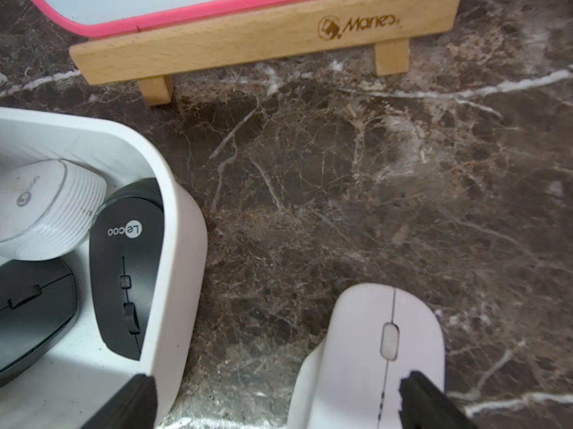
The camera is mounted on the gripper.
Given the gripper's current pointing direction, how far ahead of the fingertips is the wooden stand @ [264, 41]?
10.6 centimetres more.

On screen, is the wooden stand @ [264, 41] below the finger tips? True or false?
False.

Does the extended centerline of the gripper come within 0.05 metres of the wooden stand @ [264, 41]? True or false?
False.

